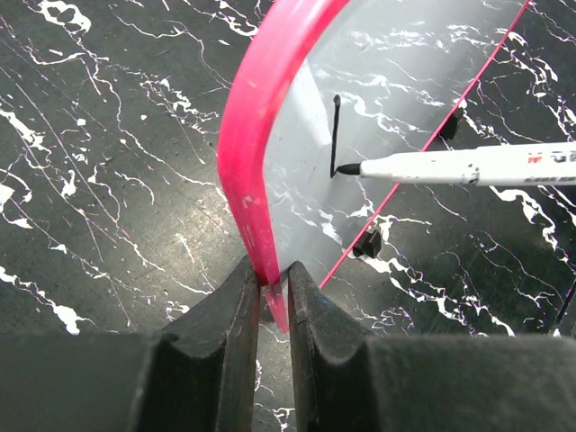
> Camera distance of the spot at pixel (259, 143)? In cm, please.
5.6 centimeters
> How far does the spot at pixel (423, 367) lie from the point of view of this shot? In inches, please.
1.3 inches
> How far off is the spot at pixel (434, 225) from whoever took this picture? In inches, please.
14.4 inches
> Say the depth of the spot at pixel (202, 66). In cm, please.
34.2 centimeters
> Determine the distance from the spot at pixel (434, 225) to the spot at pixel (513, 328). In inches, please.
4.8 inches
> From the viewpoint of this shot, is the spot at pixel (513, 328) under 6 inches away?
no
